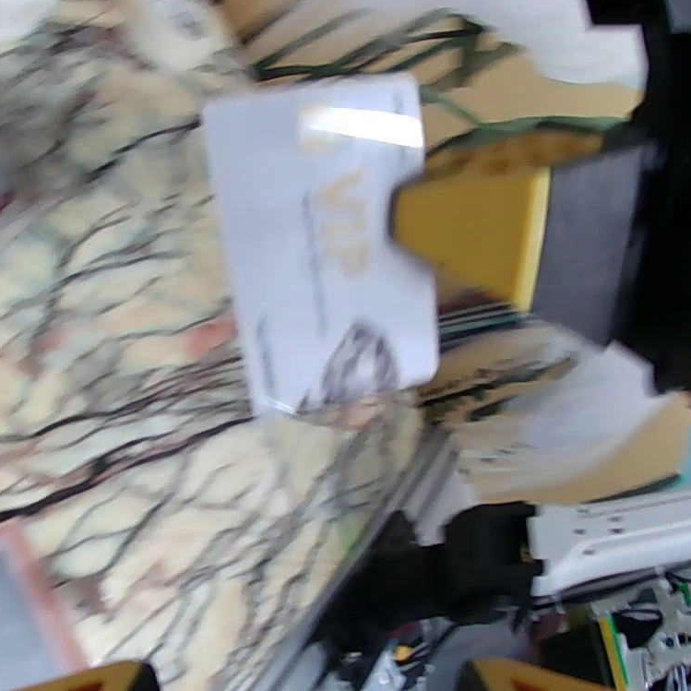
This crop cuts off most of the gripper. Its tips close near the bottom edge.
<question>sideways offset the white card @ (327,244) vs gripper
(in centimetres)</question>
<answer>1.3 centimetres to the right</answer>
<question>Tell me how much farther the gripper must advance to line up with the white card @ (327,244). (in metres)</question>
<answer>0.085 metres</answer>
